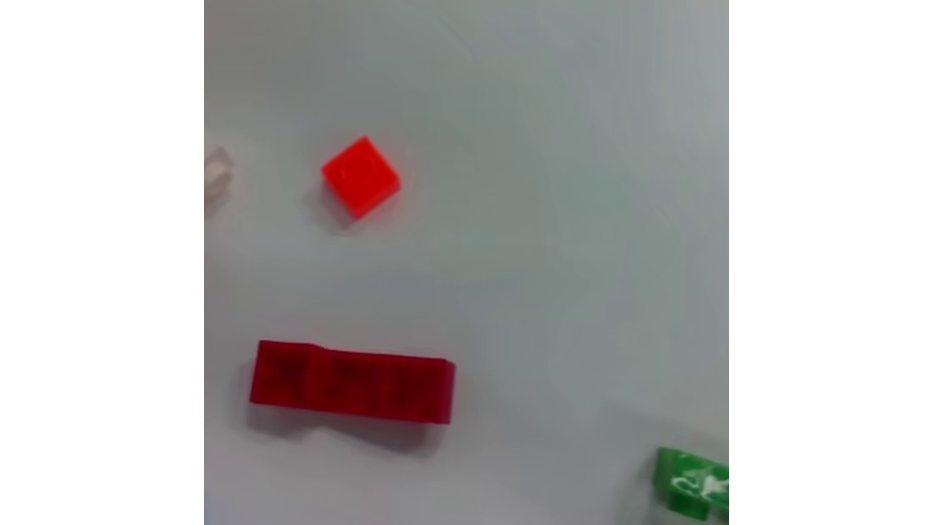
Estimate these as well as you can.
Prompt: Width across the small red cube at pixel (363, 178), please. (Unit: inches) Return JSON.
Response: {"answer_in": 0.6}

